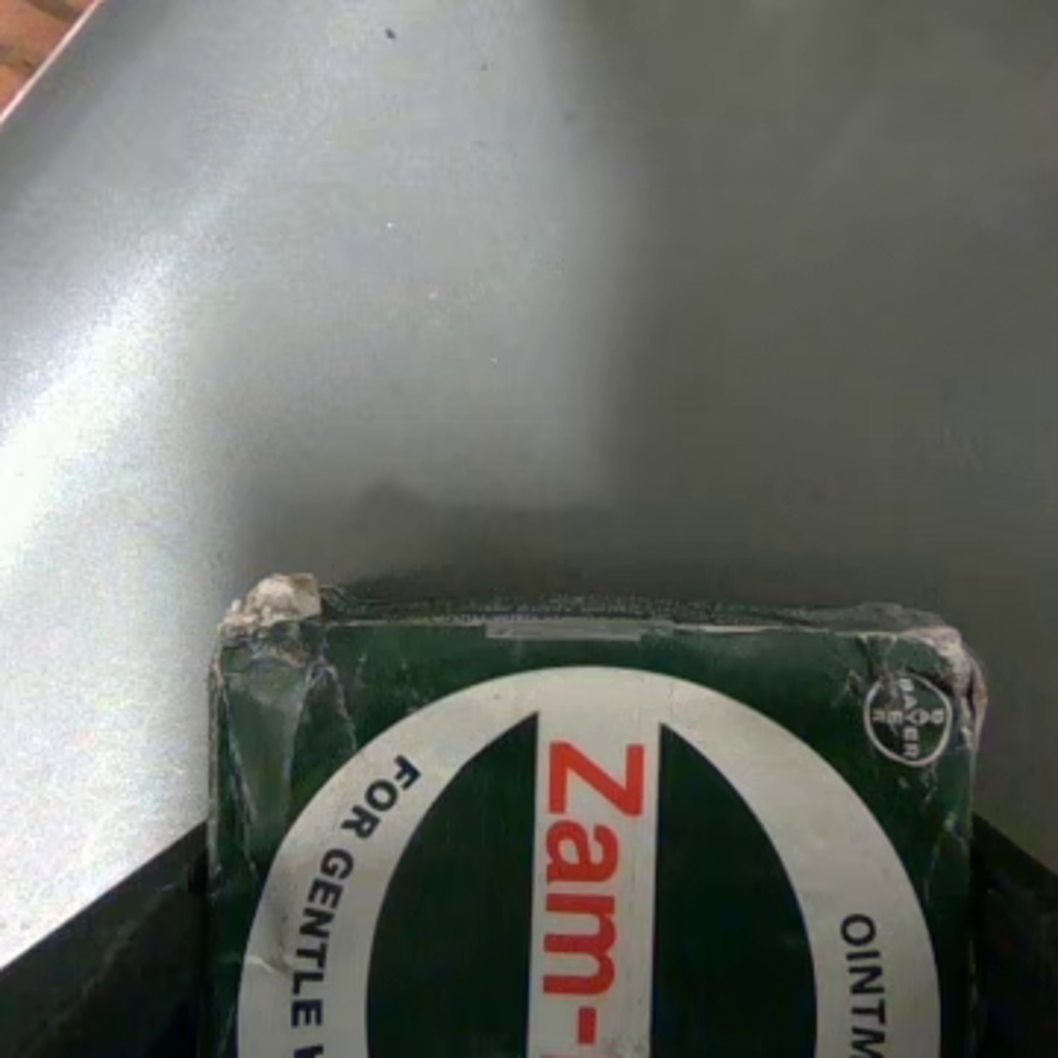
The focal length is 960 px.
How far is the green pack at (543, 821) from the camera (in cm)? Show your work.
Real span ≈ 5.9 cm
Endpoints: (213, 815), (968, 830)
Span in the image = √((968 − 213)² + (830 − 815)²) = 755 px
Depth = focal length × real span ÷ span in the image = 960 × 5.9 ÷ 755 = 7.5 cm
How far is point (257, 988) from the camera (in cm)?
7.3
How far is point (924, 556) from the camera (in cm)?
10.1
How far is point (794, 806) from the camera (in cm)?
7.4
